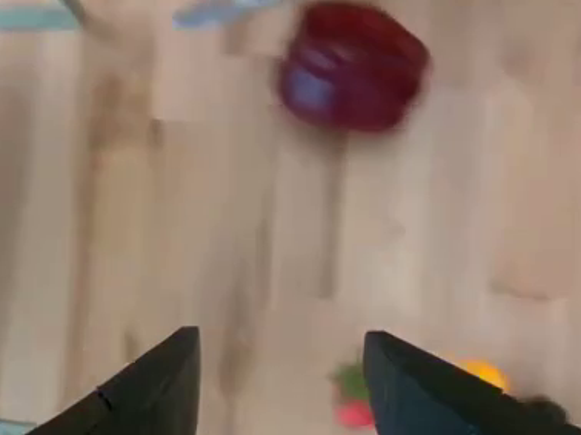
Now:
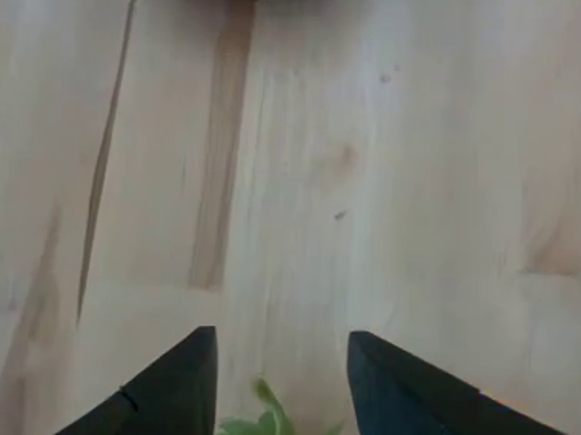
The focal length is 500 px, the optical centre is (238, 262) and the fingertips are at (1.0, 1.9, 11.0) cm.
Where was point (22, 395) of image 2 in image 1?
[236, 357]
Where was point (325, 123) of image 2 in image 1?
[386, 208]
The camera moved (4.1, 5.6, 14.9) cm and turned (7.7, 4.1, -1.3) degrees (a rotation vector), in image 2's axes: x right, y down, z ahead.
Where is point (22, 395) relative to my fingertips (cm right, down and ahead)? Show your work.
In image 1: (236, 357)
Lens distortion: small
Corrected for the turn = (236, 357) rotated by (-7.7, -4.1, 1.3) degrees = (196, 429)
Disparity in x = 196 − 22 = 174 px
Pixels from centre = 196 − 238 = -42 px
Depth = (focal length × move right − pixels from centre × move ahead) / disparity = (500 × 4.1 − (-42) × 14.9) / 174 = (2050 − (-625.8)) / 174 = 2675.8 / 174 = 15.4 cm
Right of the camera = (x − centre x) × depth / focal length = (22 − 238) × 15.4 / 500 = -6.7 cm
Down from the camera = (y − centre y) × depth / focal length = (395 − 262) × 15.4 / 500 = 4.1 cm
From the fingertips = (right, down, depth) − fingertips = (-6.7, 4.1, 15.4) − (1.0, 1.9, 11.0) = (-7.7, 2.2, 4.4) cm
Would the fingertips close on that exact spot? no
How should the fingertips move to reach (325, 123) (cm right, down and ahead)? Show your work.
In image 1: (386, 208)
Lens distortion: small
Corrected for the turn = (386, 208) rotated by (-7.7, -4.1, 1.3) degrees = (348, 279)
Disparity in y = 279 − 123 = 156 px
Pixels from centre = 279 − 262 = 17 px
Depth = (focal length × move down − pixels from centre × move ahead) / disparity = (500 × 5.6 − 17 × 14.9) / 156 = (2800 − 253.3) / 156 = 2546.7 / 156 = 16.3 cm
Right of the camera = (x − centre x) × depth / focal length = (325 − 238) × 16.3 / 500 = 2.8 cm
Down from the camera = (y − centre y) × depth / focal length = (123 − 262) × 16.3 / 500 = -4.5 cm
From the fingertips = (right, down, depth) − fingertips = (2.8, -4.5, 16.3) − (1.0, 1.9, 11.0) = (1.8, -6.4, 5.3) cm
Would the fingertips close on that exact spot? no
